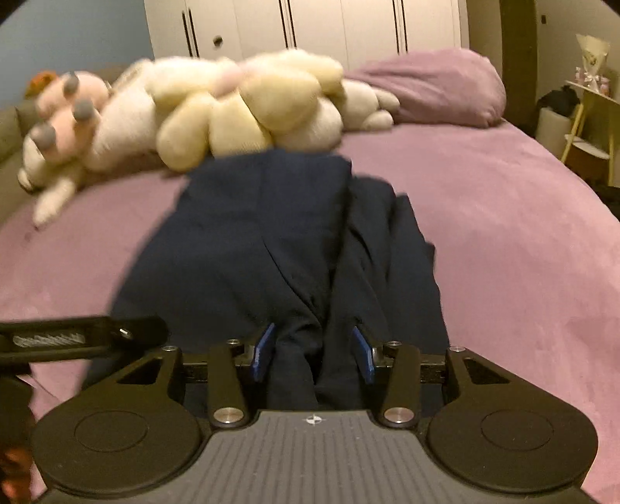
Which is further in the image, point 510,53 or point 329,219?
point 510,53

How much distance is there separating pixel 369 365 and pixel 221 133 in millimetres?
621

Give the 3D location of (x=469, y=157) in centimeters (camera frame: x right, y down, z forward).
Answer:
(31.9, -21.5, 50.9)

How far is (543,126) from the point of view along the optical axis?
4.943 feet

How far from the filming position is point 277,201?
0.23 metres

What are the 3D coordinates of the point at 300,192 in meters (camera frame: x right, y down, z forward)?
(-0.011, -0.057, 0.234)

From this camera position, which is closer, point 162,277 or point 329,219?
point 162,277

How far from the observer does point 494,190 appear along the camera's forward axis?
15.85 inches

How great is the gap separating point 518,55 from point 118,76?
3.62 metres

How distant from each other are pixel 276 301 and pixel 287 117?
50.1 cm

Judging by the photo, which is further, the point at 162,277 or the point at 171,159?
the point at 171,159

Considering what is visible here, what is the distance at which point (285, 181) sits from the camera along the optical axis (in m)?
0.24

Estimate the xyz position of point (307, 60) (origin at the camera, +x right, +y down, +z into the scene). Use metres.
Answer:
(-0.017, -0.481, 0.570)

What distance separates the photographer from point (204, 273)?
16.6 centimetres

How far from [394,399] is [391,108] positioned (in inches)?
31.44

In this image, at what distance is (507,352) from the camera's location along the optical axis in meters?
0.20

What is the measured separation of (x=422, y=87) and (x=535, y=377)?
0.77 m

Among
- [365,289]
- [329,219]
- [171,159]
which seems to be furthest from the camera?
[171,159]

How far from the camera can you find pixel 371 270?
0.20 meters

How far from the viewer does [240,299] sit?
156mm

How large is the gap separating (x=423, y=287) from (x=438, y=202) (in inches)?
9.60

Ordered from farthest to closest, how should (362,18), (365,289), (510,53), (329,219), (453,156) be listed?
1. (510,53)
2. (362,18)
3. (453,156)
4. (329,219)
5. (365,289)

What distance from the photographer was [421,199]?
409 mm
